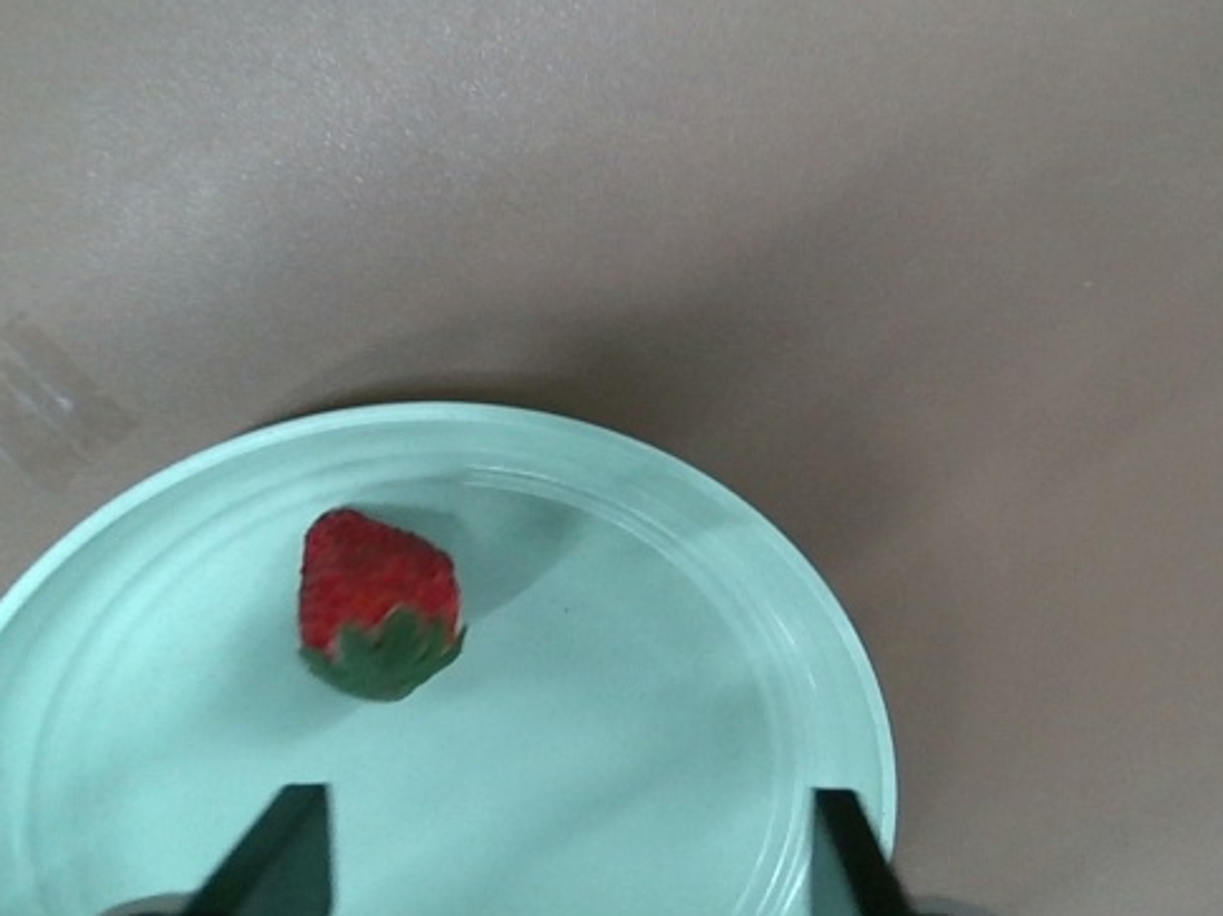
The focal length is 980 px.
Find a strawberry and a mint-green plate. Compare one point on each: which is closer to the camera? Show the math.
Strawberry: at (382, 604), depth ~ 18.0 cm
Mint-green plate: at (571, 826), depth ~ 22.6 cm
Compare the depths: 18.0 < 22.6
Answer: strawberry
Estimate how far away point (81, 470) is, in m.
0.19
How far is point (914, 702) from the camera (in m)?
0.24
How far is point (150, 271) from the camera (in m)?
0.19
